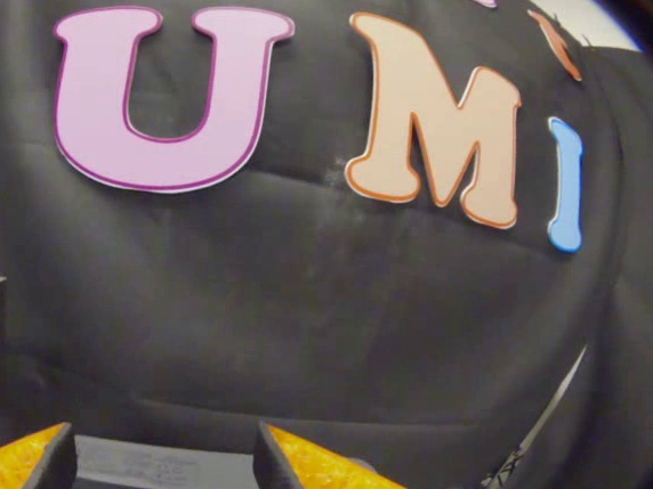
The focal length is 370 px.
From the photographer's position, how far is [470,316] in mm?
572

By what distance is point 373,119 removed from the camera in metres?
0.441

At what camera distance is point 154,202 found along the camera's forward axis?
0.419 meters

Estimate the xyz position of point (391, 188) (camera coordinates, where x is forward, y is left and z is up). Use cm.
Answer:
(46.4, -8.4, 7.9)

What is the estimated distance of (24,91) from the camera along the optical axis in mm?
349

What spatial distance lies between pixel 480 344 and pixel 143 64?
0.690 metres

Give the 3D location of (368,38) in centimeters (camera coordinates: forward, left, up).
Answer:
(42.8, -8.7, 30.8)

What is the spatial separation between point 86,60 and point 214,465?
0.585 metres

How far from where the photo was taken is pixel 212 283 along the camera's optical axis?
0.451 meters

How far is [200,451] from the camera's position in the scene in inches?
12.76

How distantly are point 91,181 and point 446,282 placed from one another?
51.5 centimetres

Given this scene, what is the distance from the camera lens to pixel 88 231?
0.403m

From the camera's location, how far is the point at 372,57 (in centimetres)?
43.9

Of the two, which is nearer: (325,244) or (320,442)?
(325,244)

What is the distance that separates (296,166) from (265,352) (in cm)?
27.9

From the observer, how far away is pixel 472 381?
60.0 centimetres

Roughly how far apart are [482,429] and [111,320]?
73.5 centimetres

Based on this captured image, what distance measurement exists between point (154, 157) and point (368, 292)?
13.26 inches

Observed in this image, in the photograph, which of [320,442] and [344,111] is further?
[320,442]

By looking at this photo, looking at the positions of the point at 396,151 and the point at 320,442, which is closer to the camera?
the point at 396,151

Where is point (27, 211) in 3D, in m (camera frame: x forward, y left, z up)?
(0.376, 0.381, 0.064)
